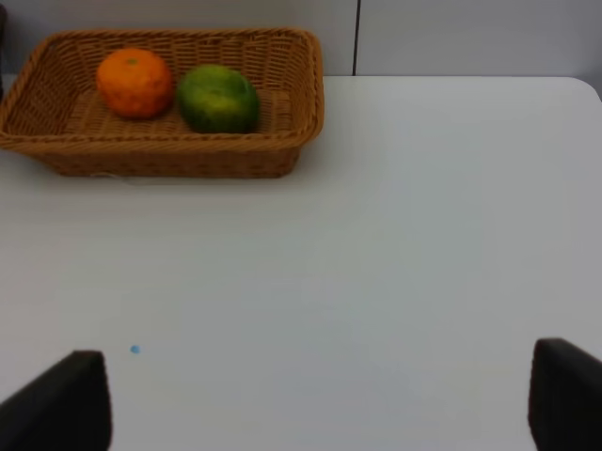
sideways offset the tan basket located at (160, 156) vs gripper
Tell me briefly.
Close to 13 centimetres left.
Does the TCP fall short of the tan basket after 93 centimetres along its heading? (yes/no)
No.
